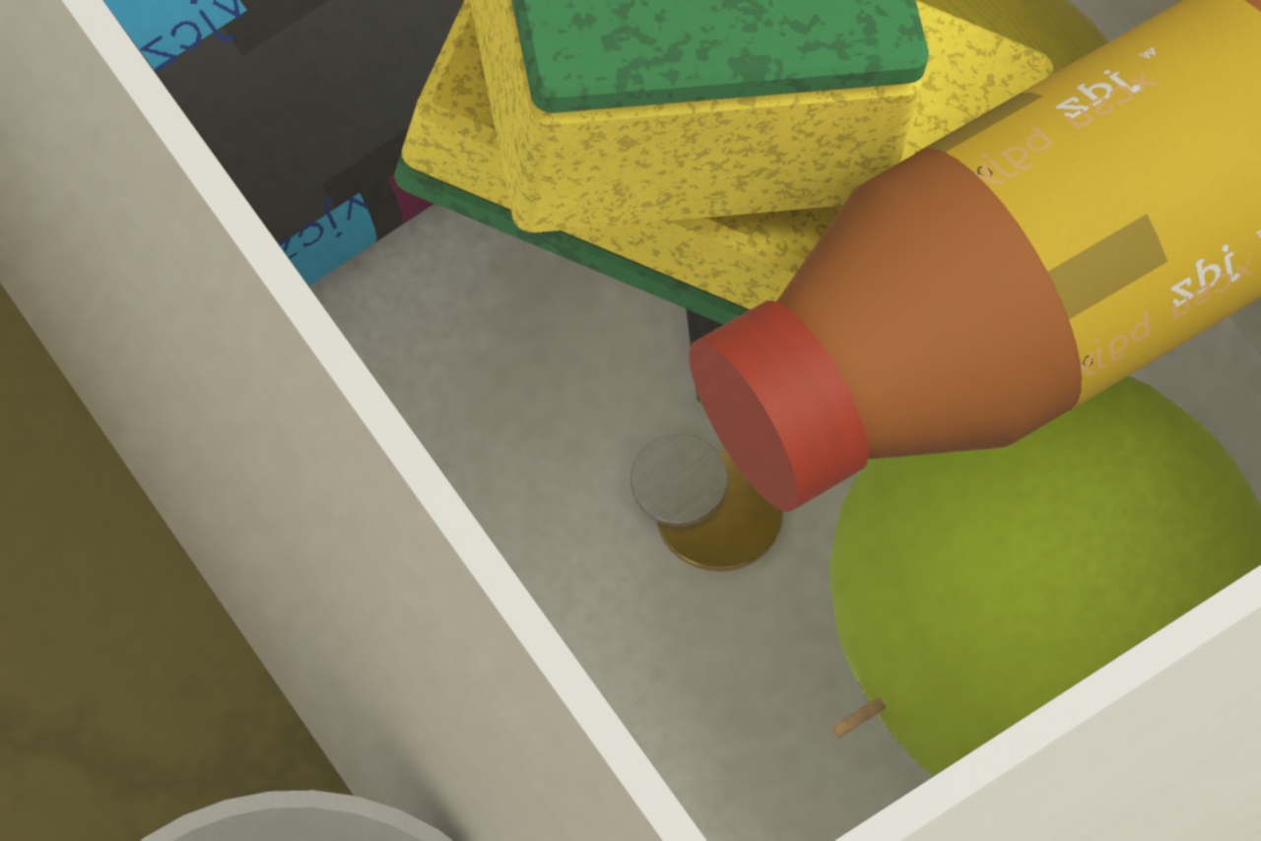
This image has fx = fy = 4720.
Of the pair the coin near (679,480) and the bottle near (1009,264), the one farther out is the coin.
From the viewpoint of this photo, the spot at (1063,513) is 82cm away.
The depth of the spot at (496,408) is 92cm.
